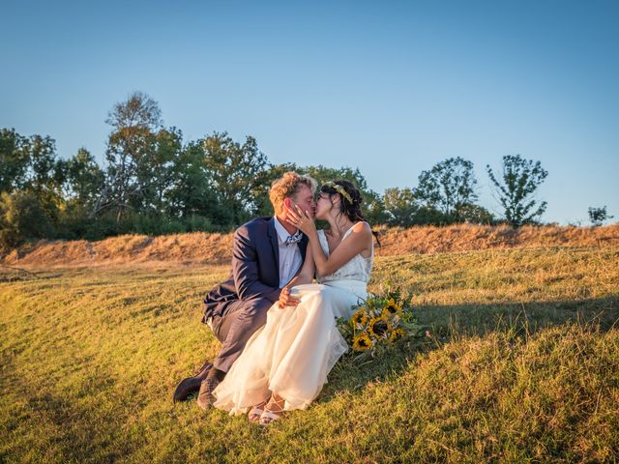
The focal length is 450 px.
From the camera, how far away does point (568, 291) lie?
7242mm

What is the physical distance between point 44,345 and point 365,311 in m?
8.65

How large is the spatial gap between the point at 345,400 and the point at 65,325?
32.1 feet

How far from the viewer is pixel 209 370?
18.9ft

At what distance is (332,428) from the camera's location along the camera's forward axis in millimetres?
4102

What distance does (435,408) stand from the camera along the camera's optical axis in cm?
392

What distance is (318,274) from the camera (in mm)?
5914

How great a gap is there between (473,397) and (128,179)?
4989 centimetres

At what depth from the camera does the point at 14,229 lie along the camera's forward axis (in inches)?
1340

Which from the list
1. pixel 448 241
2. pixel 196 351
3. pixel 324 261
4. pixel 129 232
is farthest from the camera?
pixel 129 232

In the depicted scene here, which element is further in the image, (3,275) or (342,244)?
(3,275)

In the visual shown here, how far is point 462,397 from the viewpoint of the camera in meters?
3.96

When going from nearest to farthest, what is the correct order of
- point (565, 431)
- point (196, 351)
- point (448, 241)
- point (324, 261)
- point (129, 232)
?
1. point (565, 431)
2. point (324, 261)
3. point (196, 351)
4. point (448, 241)
5. point (129, 232)

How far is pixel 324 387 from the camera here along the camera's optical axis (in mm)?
4969

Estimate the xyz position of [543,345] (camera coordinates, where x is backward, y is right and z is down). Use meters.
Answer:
(-4.43, 2.31, 1.12)

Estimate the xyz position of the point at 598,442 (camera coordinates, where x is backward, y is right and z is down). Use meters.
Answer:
(-3.18, 2.05, 1.49)

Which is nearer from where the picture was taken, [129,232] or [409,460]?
[409,460]

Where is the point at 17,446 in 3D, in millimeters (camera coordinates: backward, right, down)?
(-5352, -3485, 2560)

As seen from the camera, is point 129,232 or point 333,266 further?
point 129,232

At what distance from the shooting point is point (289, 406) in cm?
463

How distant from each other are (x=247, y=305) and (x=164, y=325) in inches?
210

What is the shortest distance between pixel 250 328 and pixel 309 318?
903mm

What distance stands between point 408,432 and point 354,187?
339cm
